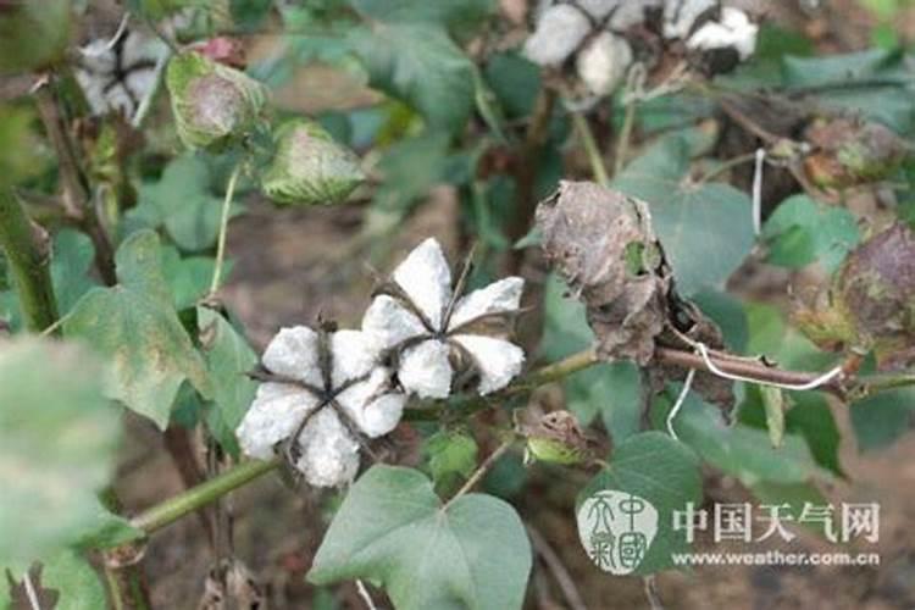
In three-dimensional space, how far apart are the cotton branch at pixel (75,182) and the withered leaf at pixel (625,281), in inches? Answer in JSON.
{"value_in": 11.3}

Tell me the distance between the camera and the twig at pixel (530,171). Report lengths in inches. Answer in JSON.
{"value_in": 53.5}

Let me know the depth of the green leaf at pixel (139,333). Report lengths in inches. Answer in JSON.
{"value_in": 38.9}

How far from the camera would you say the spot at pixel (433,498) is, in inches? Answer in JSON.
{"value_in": 38.4}

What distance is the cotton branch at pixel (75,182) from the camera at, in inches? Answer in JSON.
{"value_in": 43.5}

